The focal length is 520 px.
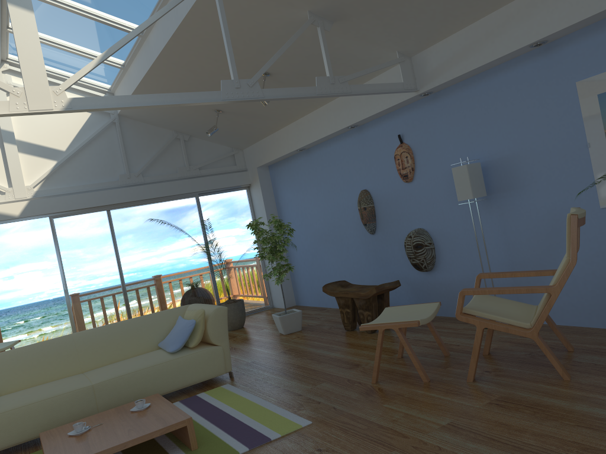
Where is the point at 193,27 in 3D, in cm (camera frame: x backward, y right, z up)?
(-485, -101, 185)

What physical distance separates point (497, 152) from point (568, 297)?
1.32 m

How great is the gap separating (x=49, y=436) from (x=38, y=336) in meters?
10.3

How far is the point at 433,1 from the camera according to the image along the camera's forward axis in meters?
4.04

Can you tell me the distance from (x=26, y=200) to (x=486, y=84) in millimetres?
5690

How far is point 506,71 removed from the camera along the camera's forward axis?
430 cm

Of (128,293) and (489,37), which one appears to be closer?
(489,37)

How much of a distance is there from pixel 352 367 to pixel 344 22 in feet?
9.50

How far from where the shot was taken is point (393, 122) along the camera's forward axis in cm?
555

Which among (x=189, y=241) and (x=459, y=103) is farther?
(x=189, y=241)

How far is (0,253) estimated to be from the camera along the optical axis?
12271 millimetres

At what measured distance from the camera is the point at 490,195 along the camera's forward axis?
4.65 metres

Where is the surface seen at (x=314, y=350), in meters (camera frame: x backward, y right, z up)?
(-5.07, 0.11, -1.20)

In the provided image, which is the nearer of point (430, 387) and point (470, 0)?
point (430, 387)

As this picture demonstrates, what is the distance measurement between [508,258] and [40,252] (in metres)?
11.5

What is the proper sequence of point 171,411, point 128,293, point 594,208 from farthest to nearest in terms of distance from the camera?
point 128,293 > point 594,208 > point 171,411

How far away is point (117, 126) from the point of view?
7371 millimetres

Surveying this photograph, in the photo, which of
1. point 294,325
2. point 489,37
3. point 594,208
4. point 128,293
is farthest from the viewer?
point 128,293

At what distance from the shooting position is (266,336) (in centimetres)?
624

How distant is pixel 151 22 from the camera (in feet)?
12.1

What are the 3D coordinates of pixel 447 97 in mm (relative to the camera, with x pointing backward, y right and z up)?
(-4869, 1342, 1200)

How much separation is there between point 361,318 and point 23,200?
460 cm

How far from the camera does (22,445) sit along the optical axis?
397 centimetres
